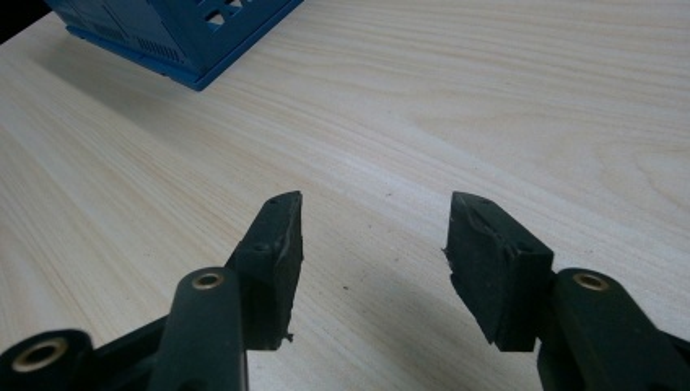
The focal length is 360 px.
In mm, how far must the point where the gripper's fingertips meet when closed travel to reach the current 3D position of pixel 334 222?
42

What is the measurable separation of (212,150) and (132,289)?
0.08 metres

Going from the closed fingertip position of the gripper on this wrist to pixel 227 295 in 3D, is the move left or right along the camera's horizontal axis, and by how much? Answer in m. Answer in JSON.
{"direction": "left", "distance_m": 0.029}

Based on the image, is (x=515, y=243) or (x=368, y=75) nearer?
(x=515, y=243)

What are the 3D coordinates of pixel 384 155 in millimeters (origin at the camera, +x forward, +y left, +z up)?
(166, -19, 18)

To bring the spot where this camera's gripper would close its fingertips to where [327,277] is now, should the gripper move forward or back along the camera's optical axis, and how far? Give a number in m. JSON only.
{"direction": "forward", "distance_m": 0.026}

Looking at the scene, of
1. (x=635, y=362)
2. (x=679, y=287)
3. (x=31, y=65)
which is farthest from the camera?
(x=31, y=65)

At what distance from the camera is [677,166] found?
12.8cm

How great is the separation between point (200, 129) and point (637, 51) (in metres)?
0.23

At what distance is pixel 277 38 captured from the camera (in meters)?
0.25

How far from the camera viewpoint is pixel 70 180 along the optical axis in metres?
0.22

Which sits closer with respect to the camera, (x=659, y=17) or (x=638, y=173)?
(x=638, y=173)

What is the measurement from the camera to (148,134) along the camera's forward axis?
223 mm

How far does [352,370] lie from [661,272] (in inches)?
4.08

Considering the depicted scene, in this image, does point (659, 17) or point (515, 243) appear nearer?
point (515, 243)

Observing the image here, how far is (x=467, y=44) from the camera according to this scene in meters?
0.20

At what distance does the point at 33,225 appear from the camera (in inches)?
7.91

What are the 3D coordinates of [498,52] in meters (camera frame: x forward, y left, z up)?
(0.185, -0.081, 0.075)

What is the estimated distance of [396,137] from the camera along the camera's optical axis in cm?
17.0

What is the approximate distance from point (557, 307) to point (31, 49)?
0.49 meters

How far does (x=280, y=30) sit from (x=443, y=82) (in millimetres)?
136

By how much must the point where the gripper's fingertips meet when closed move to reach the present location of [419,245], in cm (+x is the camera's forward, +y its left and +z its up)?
(2.4, -2.0, -1.3)

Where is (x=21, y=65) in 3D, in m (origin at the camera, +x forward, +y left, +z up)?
(0.338, 0.309, 0.124)

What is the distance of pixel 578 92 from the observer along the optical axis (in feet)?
0.52

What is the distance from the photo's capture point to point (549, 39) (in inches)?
7.14

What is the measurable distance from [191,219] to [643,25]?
9.42 inches

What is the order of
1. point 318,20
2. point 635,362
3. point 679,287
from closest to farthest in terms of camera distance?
point 635,362 < point 679,287 < point 318,20
